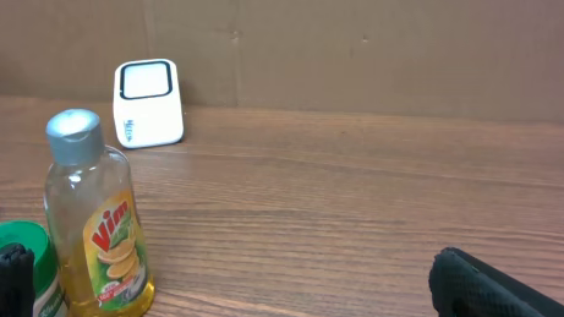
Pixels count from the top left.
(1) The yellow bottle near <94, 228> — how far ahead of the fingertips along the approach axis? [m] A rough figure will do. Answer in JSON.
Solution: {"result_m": 0.12}
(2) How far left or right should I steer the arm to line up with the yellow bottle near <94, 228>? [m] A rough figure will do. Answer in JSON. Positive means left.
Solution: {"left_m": 0.09}
